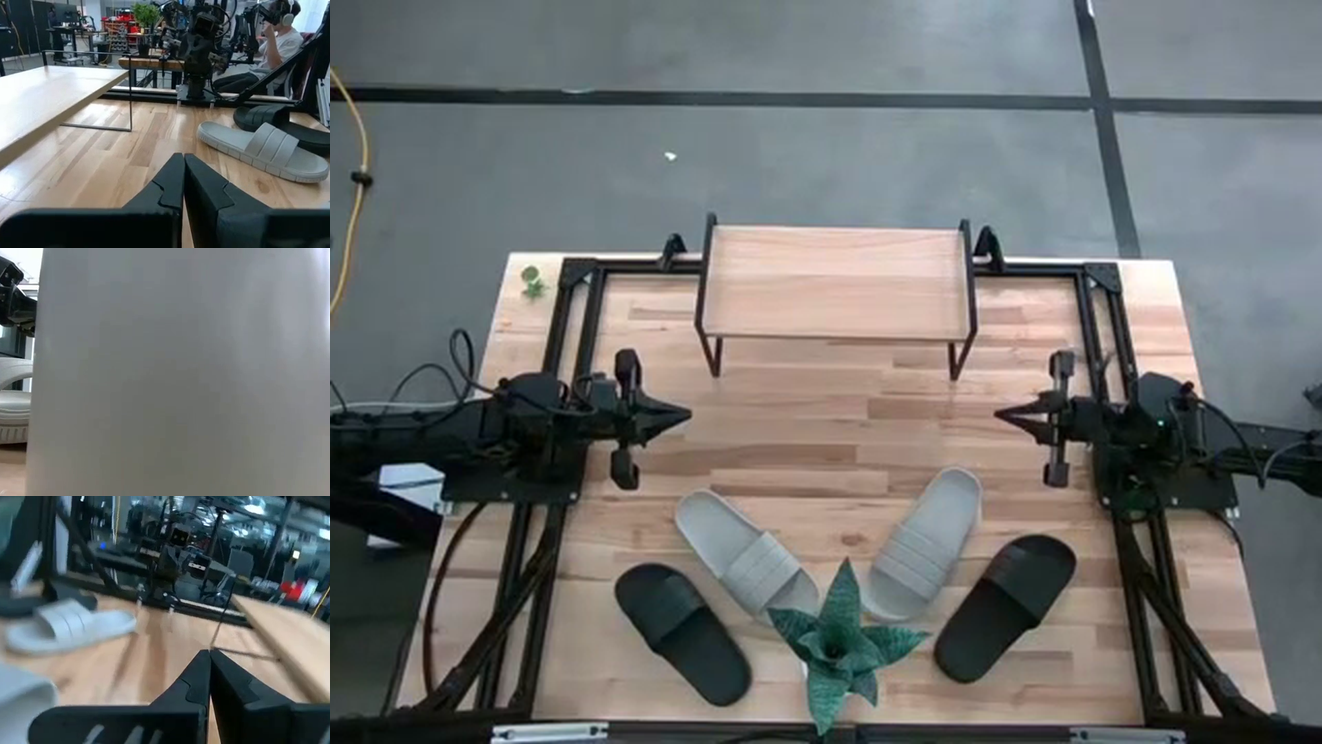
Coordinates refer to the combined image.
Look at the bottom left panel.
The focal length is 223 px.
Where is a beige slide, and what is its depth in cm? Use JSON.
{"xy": [73, 627], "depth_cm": 39.5}
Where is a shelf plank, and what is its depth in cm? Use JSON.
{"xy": [310, 636], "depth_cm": 36.4}
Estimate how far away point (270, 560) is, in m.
3.48
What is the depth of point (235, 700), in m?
0.06
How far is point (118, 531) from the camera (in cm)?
310.7
